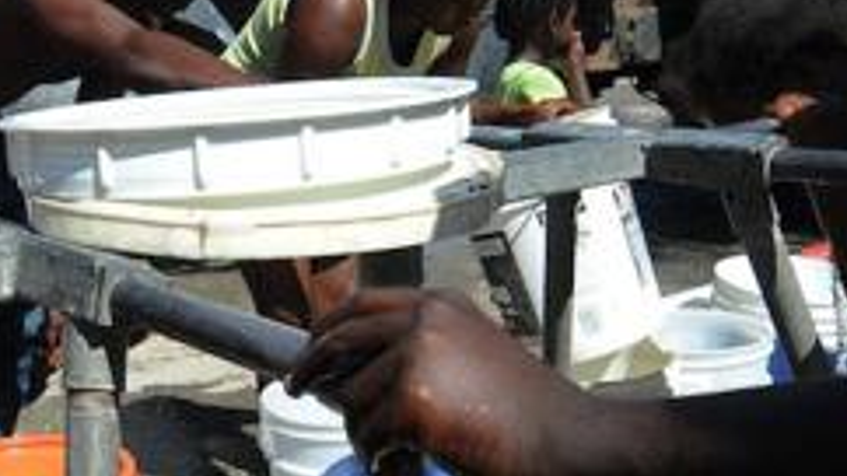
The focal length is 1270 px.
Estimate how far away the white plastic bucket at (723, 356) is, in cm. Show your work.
Endpoints: (660, 340), (774, 340)
True size: about 28.2 cm
Size in the image = 774 - 660 = 114 px
Distance = focal length * true size / size in the image = 1270 * 28.2 / 114 = 314.2 cm
